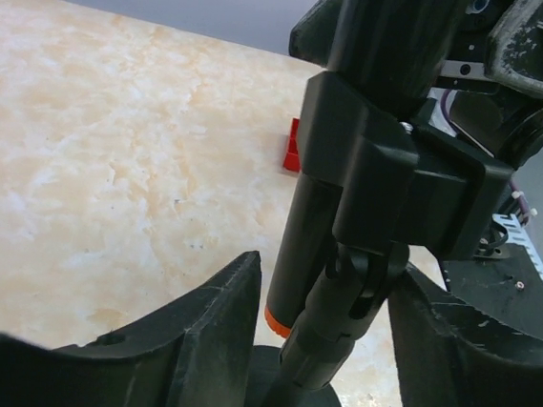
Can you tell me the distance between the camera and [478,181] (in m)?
0.093

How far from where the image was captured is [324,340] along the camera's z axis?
137 millimetres

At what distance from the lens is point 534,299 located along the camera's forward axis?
37.1 cm

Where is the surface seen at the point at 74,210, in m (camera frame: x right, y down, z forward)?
(-0.153, 0.005, 0.342)

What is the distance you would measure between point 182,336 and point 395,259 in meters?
0.065

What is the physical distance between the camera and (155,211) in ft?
1.174

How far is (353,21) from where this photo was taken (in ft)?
0.402

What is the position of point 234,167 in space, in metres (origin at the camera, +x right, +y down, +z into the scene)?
(-0.035, -0.036, 0.415)

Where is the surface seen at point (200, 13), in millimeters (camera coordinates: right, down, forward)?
(-104, -284, 636)

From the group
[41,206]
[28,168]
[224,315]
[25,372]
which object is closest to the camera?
[25,372]

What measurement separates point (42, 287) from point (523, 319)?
1.287 feet

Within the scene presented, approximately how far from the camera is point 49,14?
0.528 m

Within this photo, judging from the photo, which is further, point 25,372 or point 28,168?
point 28,168

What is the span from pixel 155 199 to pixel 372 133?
29.6cm

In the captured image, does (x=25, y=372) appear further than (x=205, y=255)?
No

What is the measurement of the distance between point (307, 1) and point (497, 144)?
0.395 meters

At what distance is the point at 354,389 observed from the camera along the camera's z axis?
11.22 inches

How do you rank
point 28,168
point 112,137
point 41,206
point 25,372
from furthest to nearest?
point 112,137 > point 28,168 > point 41,206 > point 25,372

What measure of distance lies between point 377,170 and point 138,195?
0.997 ft

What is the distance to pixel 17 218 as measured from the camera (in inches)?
12.85

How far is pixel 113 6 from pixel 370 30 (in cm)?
61.5

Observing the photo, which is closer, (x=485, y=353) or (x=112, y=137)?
(x=485, y=353)

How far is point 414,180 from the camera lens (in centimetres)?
9.3
